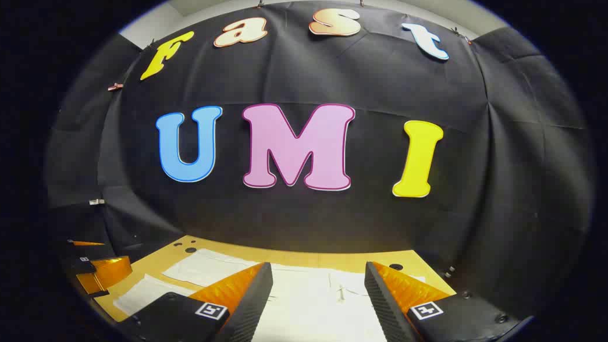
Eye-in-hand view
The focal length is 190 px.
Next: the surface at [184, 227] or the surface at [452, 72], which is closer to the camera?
The surface at [452, 72].

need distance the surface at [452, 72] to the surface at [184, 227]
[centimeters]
135.8 centimetres.

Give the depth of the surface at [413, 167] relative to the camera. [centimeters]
55.8 centimetres.

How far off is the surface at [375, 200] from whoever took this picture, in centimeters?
60.1 centimetres.

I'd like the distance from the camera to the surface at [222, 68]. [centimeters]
51.7 centimetres.

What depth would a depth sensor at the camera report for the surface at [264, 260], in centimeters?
59.8 centimetres.

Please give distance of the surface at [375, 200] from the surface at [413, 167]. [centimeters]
18.9 centimetres.

